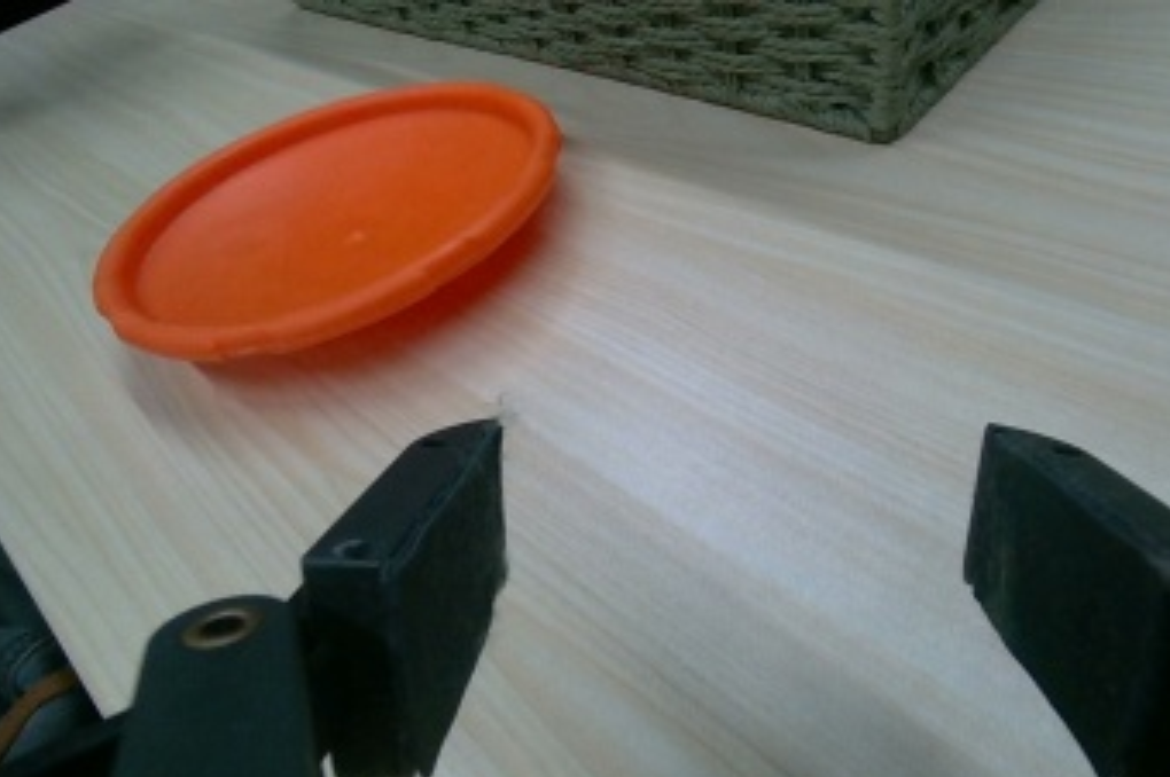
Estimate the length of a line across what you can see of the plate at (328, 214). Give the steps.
Physical size: about 14.6 cm
Edge pixels: (105, 318), (554, 125)
Size in pixels = sqrt((554 - 105)^2 + (318 - 125)^2) = 489 px
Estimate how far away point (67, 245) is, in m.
0.299
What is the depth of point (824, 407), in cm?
17.5
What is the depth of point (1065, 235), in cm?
19.5
